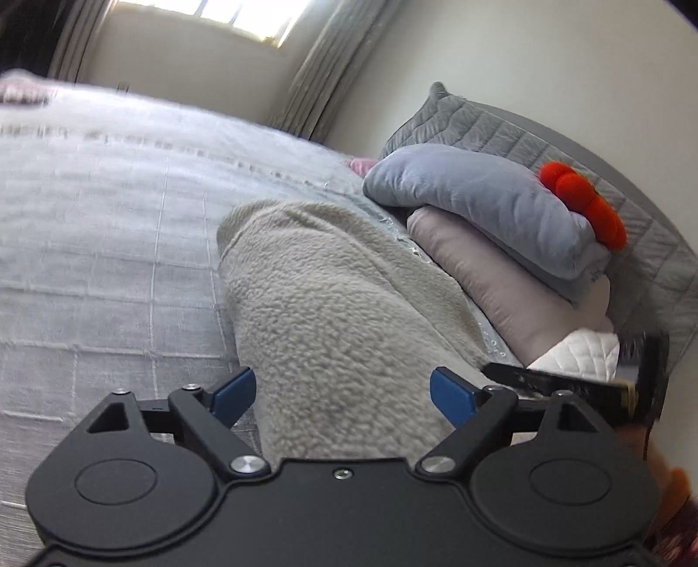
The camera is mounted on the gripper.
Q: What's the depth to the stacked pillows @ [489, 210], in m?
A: From where the picture was taken, the stacked pillows @ [489, 210] is about 0.733 meters away.
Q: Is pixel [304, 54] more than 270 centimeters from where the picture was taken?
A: No.
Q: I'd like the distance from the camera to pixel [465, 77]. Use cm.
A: The range from the camera to pixel [465, 77] is 144.6 centimeters.
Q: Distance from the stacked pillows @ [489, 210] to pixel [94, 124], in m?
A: Pixel [94, 124] and the stacked pillows @ [489, 210] are 1.069 meters apart.
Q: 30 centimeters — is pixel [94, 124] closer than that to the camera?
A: No.
